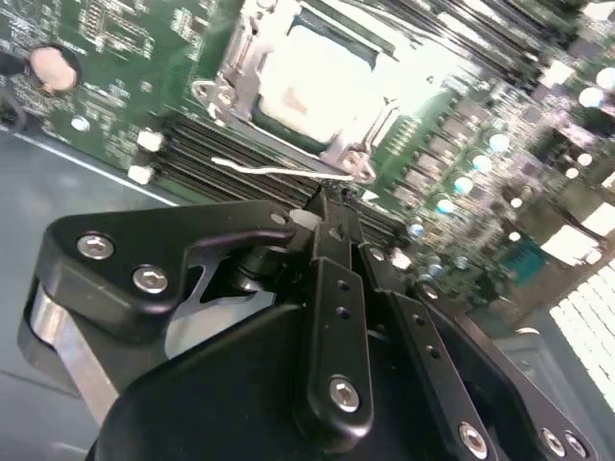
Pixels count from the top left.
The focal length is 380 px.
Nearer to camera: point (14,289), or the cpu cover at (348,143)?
the cpu cover at (348,143)

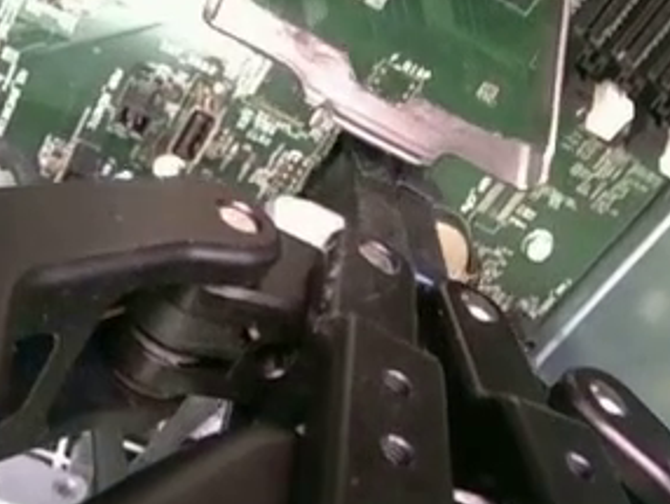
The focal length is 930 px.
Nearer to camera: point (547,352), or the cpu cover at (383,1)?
the cpu cover at (383,1)

